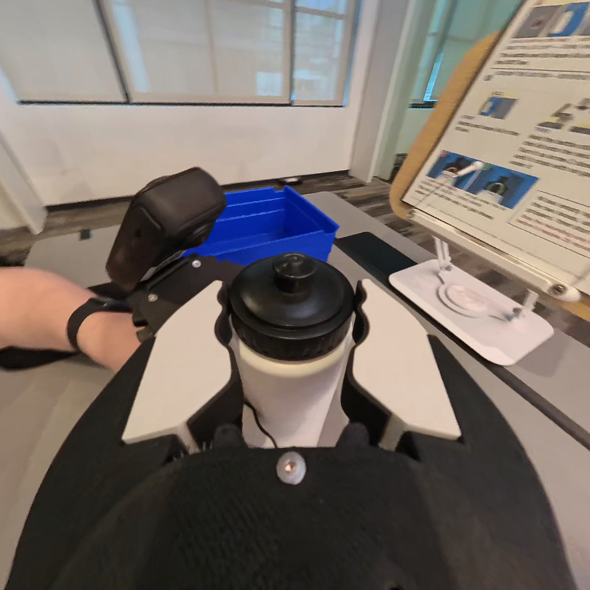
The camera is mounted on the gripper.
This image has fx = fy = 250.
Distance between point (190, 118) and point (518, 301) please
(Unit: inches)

That's roughly 117.9 in.

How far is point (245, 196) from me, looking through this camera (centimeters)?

The depth is 51.5 cm.

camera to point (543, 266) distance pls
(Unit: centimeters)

It's roughly 26.5 cm from the lens.

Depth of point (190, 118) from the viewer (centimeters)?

Roughly 228.3 cm.

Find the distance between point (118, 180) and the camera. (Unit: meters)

The depth is 2.288 m.

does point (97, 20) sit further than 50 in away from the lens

yep

